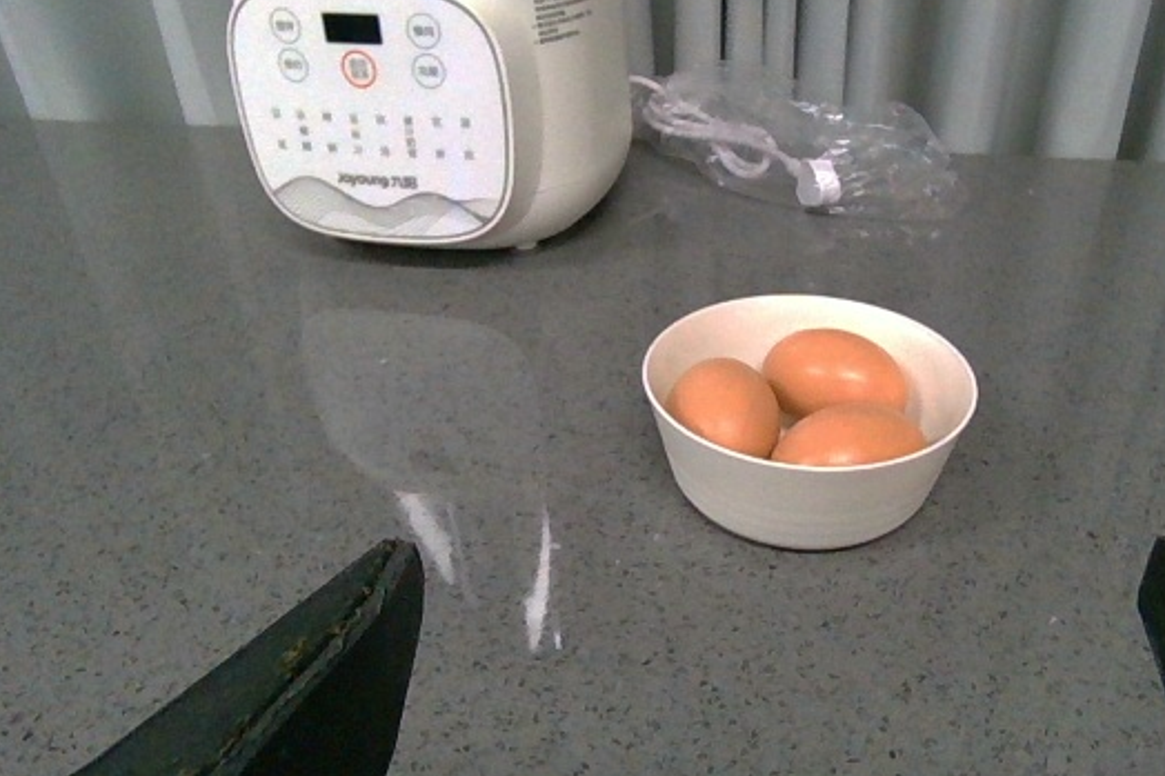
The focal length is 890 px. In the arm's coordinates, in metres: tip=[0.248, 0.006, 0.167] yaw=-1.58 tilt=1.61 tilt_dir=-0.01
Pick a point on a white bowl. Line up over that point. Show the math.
White bowl: at (814, 490)
Spot straight below the gripper: below the picture
Offset right in the picture ≈ 0.028 m
Offset up in the picture ≈ 0.147 m
Picture right, in the arm's axes = (cos(yaw), sin(yaw)) = (cos(-1.58), sin(-1.58)) = (-0.009, -1.000)
Picture up, in the arm's axes = (-sin(yaw), cos(yaw)) = (1.000, -0.009)
Move = offset right × picture right + offset up × picture up = 0.028 × (-0.009, -1.000) + 0.147 × (1.000, -0.009) = (0.147, -0.029) m
New position = tip + move = (0.248, 0.006) + (0.147, -0.029) = (0.395, -0.023) m
Length of the move = √(0.147² + (-0.029)²) = 0.150 m
Lined up before the move (within 0.02 m)? 0.150 ≥ 0.02, so no
